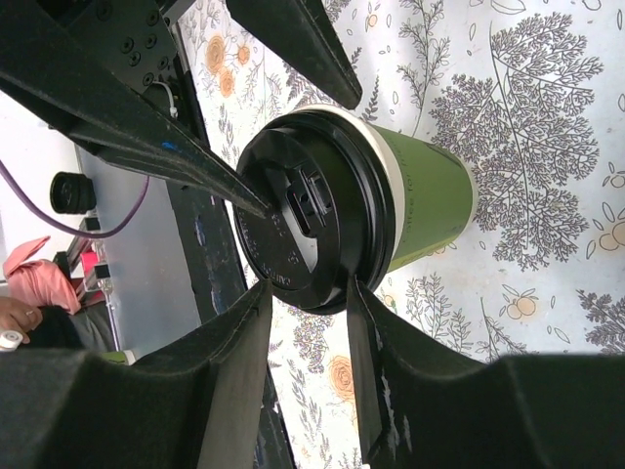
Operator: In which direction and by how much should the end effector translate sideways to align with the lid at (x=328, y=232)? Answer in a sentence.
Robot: Laterally, the lid at (x=328, y=232) lies away from the gripper tips by 0.7 centimeters right.
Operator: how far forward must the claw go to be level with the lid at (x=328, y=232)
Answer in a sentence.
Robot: The approach-axis offset between the TCP and the lid at (x=328, y=232) is 1.3 centimeters.
